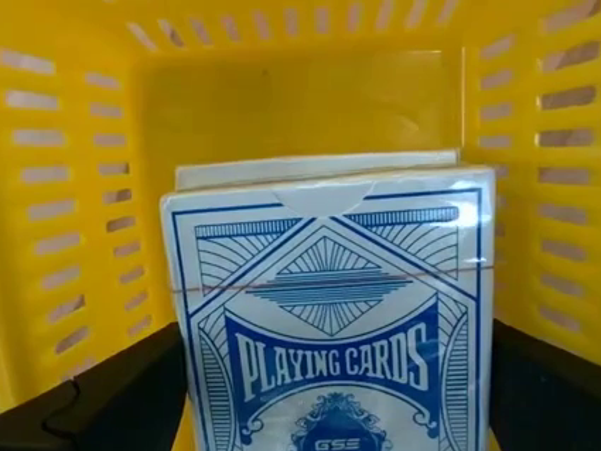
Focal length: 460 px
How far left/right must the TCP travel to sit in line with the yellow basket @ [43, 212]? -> 58 mm to the left.
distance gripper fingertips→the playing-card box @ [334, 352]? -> About 19 mm.
